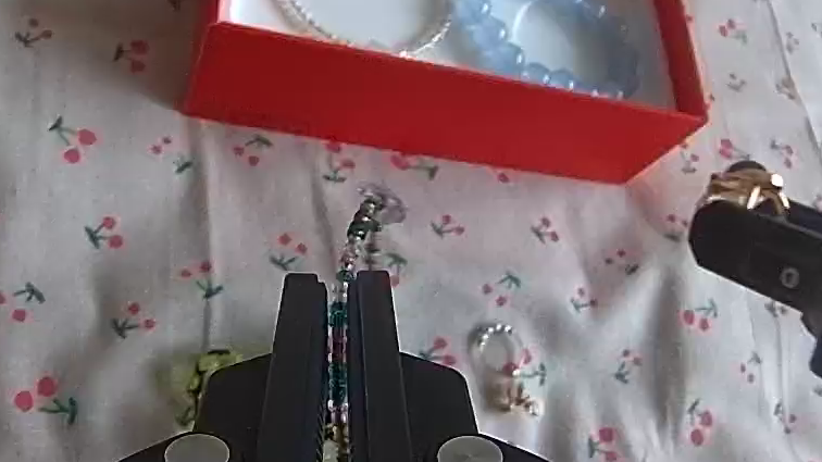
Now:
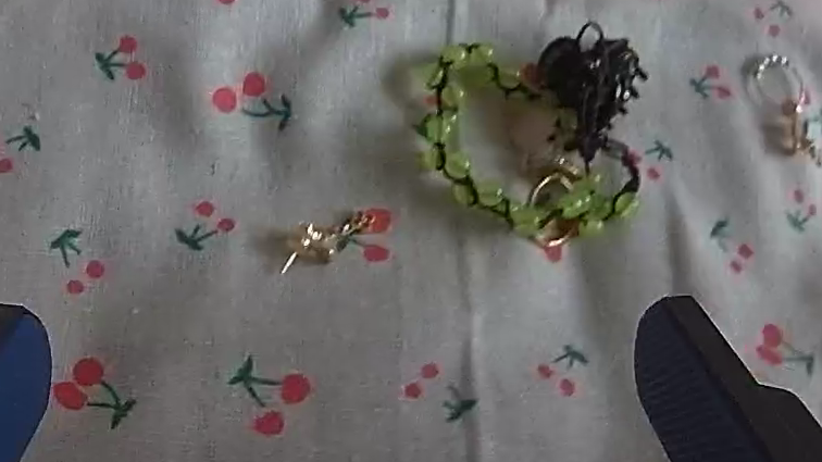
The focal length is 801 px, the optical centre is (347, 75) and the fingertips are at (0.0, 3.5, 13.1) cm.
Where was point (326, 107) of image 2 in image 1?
[105, 405]
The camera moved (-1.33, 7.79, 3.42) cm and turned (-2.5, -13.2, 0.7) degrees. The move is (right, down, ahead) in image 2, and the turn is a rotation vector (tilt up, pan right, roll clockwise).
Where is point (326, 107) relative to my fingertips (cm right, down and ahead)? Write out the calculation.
Same point in image 1: (105, 405)
Lens distortion: too large to triangulate
Estimated depth ≈ 18.4 cm
Right of the camera = (x - centre x) · depth / focal length = (326 - 347) · 18.4 / 801 = -0.5 cm
Down from the camera = (y - centre y) · depth / focal length = (107 - 75) · 18.4 / 801 = 0.7 cm
Offset = (right, down, depth) - fingertips = (-0.5, 0.7, 18.4) - (0.0, 3.5, 13.1) = (-0.5, -2.8, 5.3) cm
Would the fingertips close on that exact spot? no
